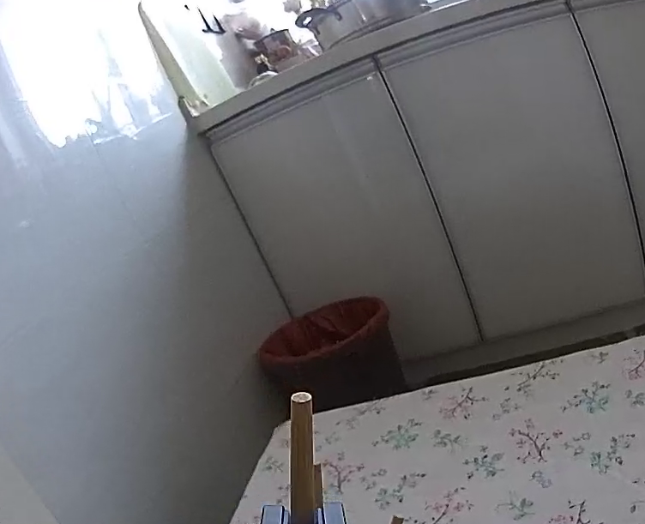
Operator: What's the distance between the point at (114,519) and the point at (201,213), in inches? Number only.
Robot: 24.3
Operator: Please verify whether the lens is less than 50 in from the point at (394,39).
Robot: Yes.
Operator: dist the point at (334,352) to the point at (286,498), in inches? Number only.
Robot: 15.6
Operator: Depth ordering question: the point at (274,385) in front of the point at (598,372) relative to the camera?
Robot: No.
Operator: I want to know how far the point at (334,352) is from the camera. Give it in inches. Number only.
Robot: 34.8
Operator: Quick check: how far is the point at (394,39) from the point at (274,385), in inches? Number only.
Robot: 28.7
